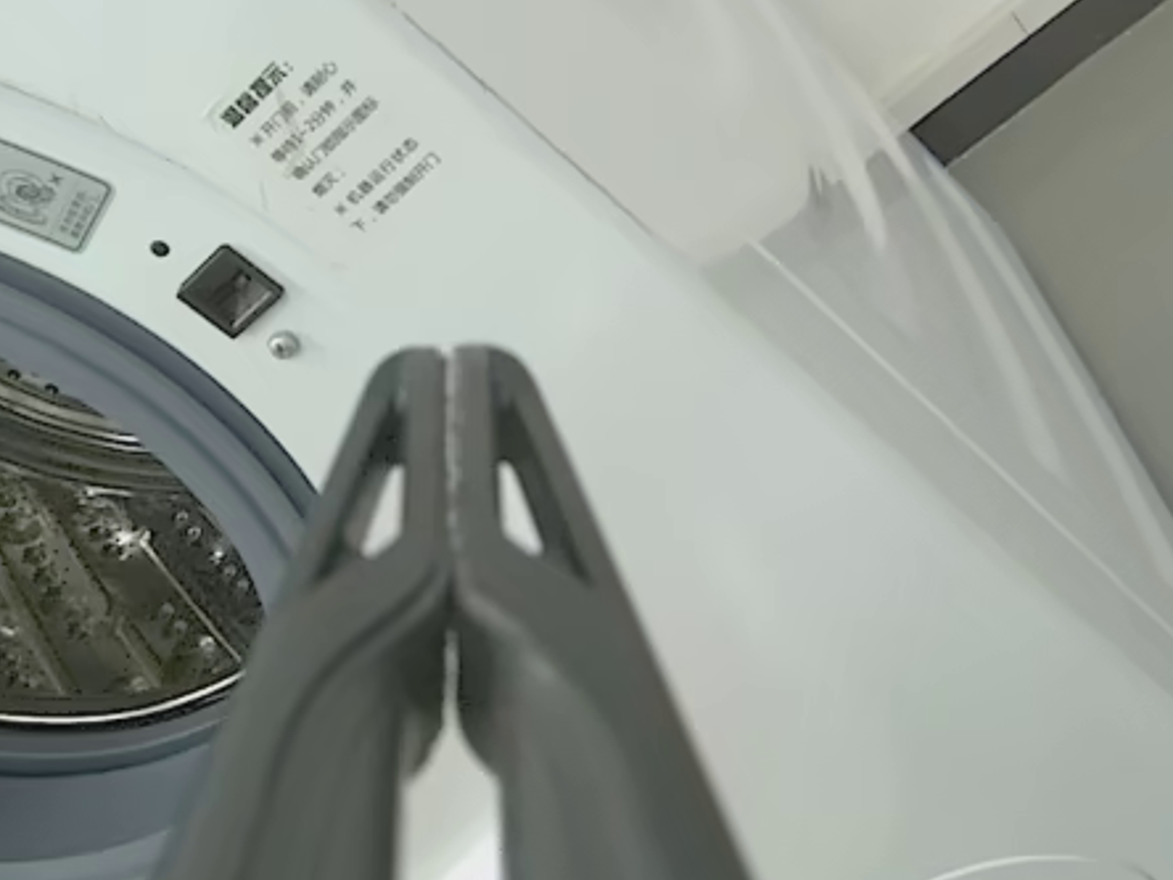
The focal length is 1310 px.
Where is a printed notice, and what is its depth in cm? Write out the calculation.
Pixel: (305, 112)
Opposite edges: (261, 68), (399, 206)
Size in the image = √((399 − 261)² + (206 − 68)²) = 195 px
Actual size ≈ 4.7 cm
Distance from the camera = focal length × actual size ÷ size in the image = 1310 × 4.7 ÷ 195 = 31.6 cm
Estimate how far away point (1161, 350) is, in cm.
72.6
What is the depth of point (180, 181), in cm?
34.4
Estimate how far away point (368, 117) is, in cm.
31.0
